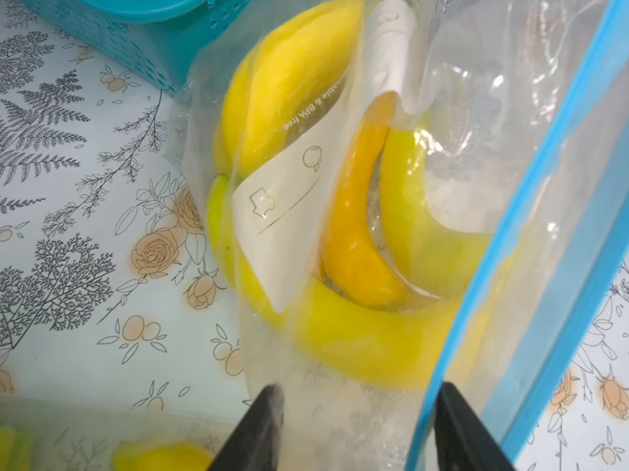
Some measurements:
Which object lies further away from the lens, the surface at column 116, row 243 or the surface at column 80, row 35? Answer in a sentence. The more distant is the surface at column 80, row 35.
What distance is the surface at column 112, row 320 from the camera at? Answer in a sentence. It's roughly 215 millimeters from the lens.
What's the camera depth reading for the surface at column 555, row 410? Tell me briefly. About 192 millimeters from the camera.
